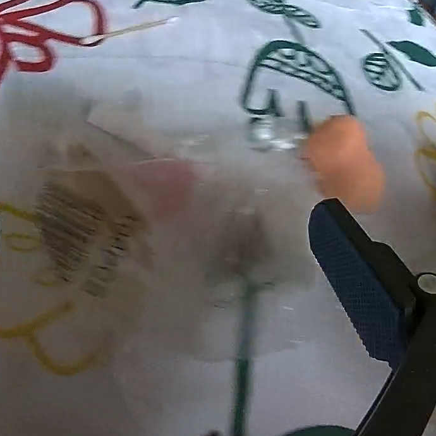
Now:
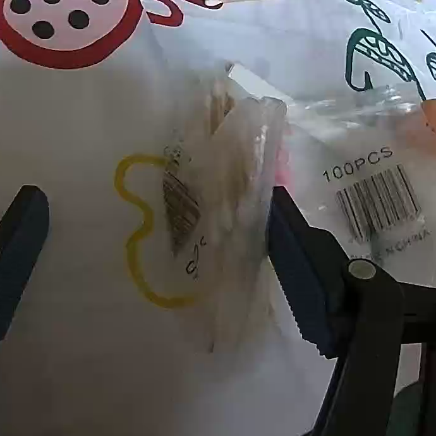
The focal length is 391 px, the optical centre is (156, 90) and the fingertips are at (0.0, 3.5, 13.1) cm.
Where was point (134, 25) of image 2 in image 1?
[1, 76]
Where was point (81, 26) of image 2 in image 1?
out of view
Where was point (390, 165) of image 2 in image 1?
[269, 201]
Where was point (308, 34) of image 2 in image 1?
[200, 57]
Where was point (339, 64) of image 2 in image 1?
[234, 85]
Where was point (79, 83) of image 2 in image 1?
out of view
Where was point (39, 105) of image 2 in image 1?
out of view
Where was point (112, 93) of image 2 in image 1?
out of view
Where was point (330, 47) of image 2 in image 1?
[227, 67]
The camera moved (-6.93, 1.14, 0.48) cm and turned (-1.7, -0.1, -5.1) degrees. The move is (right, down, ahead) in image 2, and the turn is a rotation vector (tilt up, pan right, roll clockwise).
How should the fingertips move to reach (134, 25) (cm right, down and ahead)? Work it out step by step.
In image 1: (1, 76)
Lens distortion: large, but it mostly cancels out here
Without the rotation = (1, 76) rotated by (1.7, 0.1, 5.1) degrees = (4, 51)
Parallax in x = 4 − 134 = -130 px
Pixels from centre = 4 − 156 = -152 px
Depth = (focal length × move right − pixels from centre × move ahead) ÷ parallax = (391 × (-6.93) − (-152) × 0.48) ÷ (-130) = (-2709.63 − (-72.96)) ÷ (-130) = -2636.67 ÷ (-130) = 20.3 cm
Right of the camera = (x − centre x) × depth ÷ focal length = (134 − 156) × 20.3 ÷ 391 = -1.1 cm
Down from the camera = (y − centre y) × depth ÷ focal length = (25 − 90) × 20.3 ÷ 391 = -3.4 cm
Offset = (right, down, depth) − fingertips = (-1.1, -3.4, 20.3) − (0.0, 3.5, 13.1) = (-1.1, -6.9, 7.2) cm
If I closed now, would that point be between the fingertips? no
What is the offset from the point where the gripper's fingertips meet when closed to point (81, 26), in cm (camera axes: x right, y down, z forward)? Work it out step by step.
In image 1: out of view, so can't triangulate
Depth by eye ≈ 18.2 cm
Right of the camera = (x − centre x) × depth ÷ focal length = (81 − 156) × 18.2 ÷ 391 = -3.5 cm
Down from the camera = (y − centre y) × depth ÷ focal length = (26 − 90) × 18.2 ÷ 391 = -3.0 cm
Offset = (right, down, depth) − fingertips = (-3.5, -3.0, 18.2) − (0.0, 3.5, 13.1) = (-3.5, -6.5, 5.1) cm
If I closed now, would that point be between the fingertips? no
